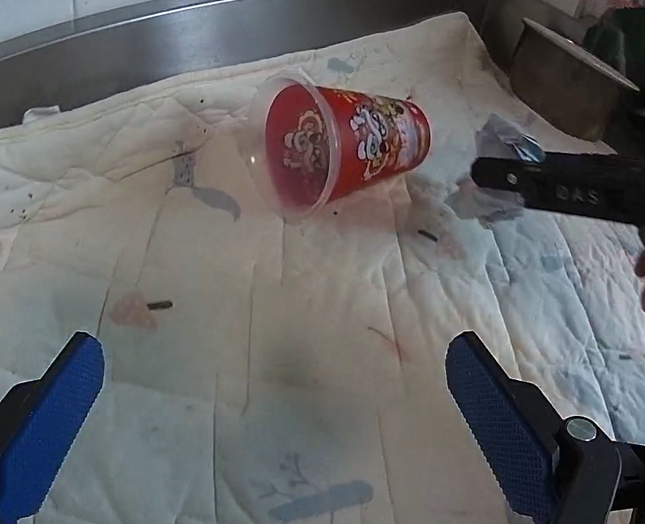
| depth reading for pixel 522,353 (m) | 0.25 |
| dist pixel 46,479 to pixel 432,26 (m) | 0.56 |
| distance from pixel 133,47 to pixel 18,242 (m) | 0.14 |
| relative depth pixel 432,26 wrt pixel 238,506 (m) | 0.31 |
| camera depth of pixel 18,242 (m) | 0.21 |
